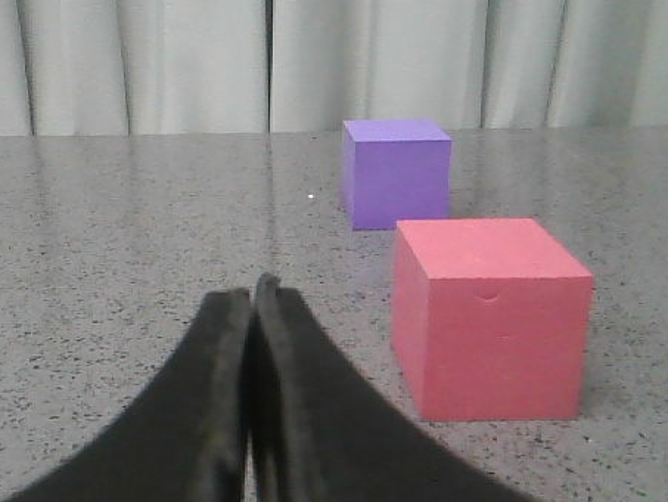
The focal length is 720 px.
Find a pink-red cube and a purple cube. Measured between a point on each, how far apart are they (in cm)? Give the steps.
Pink-red cube: at (490, 291), depth: about 26.3 cm
Purple cube: at (394, 158), depth: about 45.5 cm
Difference across the image: about 5.1 cm
Depth difference = 45.5 - 26.3 = 19.2 cm
Distance = sqrt(difference across the image^2 + depth difference^2) = sqrt(5.1^2 + 19.2^2) = 19.9 cm
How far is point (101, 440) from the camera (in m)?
0.074
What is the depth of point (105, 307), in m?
0.375
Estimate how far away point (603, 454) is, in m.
0.259
